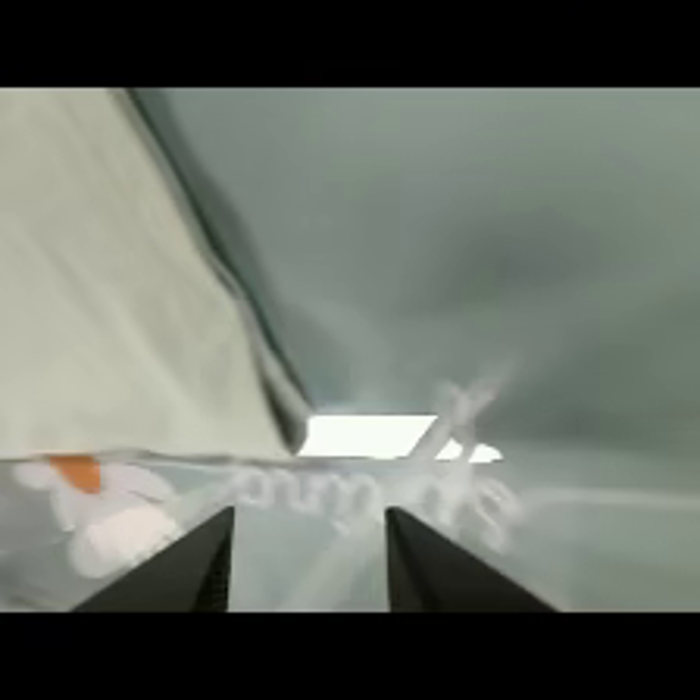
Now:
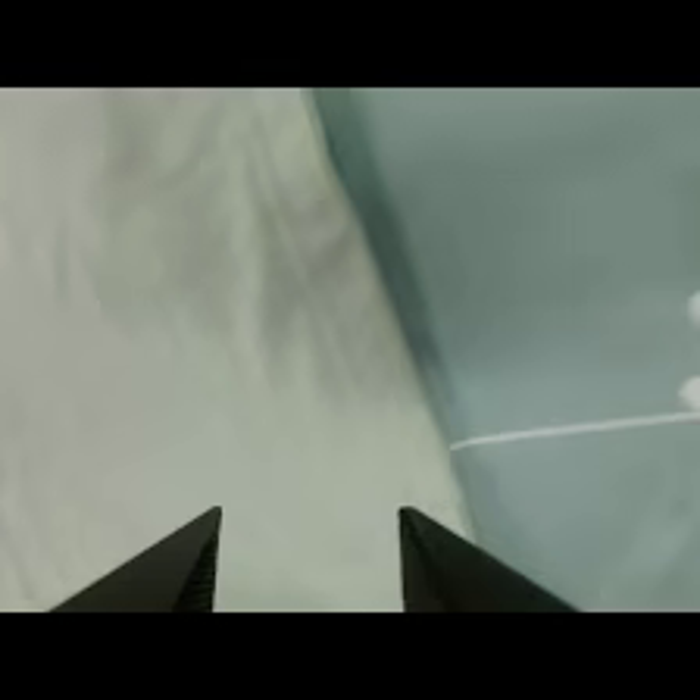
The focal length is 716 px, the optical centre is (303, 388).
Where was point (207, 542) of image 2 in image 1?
on the gripper
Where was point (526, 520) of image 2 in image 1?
[626, 581]
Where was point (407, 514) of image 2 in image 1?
on the gripper
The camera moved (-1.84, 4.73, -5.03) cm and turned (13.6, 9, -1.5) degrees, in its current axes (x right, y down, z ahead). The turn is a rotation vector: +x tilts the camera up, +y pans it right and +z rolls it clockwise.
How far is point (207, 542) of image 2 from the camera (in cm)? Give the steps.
Same point in image 1: it moves with the camera, so can't triangulate
Depth by eye: about 17.2 cm
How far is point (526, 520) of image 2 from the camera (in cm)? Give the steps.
Same point in image 1: (626, 581)
Lens distortion: small
Without the rotation = (626, 581) rotated by (-13.6, -9, 1.5) degrees = (515, 770)
Disparity in y = 770 - 520 = 250 px
Pixels from centre = 770 - 388 = 382 px
Depth = (focal length * move down - pixels from centre * move ahead) / disparity = (716 * 4.73 - 382 * (-5.03)) / 250 = (3386.68 - (-1921.46)) / 250 = 5308.14 / 250 = 21.2 cm
